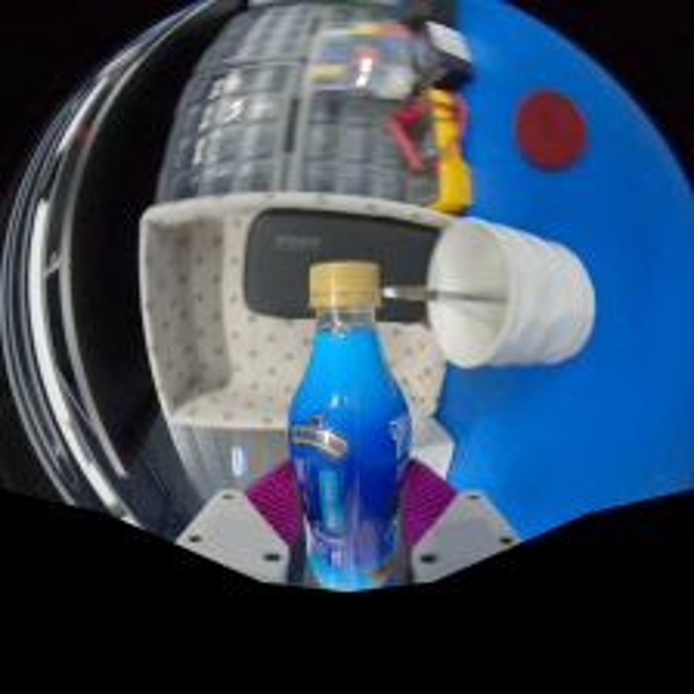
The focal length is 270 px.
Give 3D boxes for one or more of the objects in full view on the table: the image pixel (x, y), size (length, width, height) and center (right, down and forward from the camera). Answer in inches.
1. white cup: [546, 311], [3.2, 3.2, 3.7], [4.4, -1.2, 5.6] in

